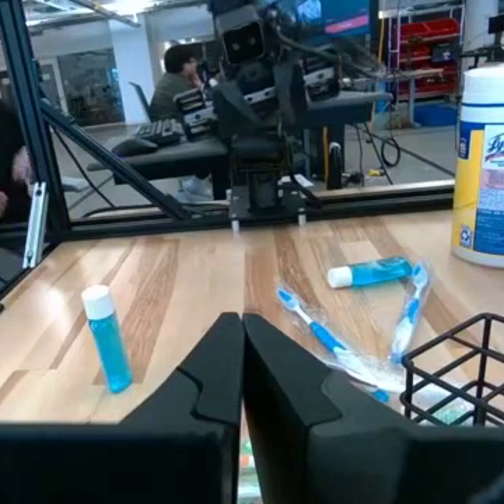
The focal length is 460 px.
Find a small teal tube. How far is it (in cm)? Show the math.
Position in the image: (385, 270)
Endpoints: (328, 280), (410, 265)
Apparent span = √((410 − 328)² + (280 − 265)²) = 83 px
Physical span ≈ 9.9 cm
Depth = focal length × physical span ÷ apparent span = 460 × 9.9 ÷ 83 = 54.9 cm
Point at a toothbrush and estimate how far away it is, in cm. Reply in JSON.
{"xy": [403, 331], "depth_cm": 42.1}
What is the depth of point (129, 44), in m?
4.494
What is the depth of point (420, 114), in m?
5.529
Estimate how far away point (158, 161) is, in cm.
114.5
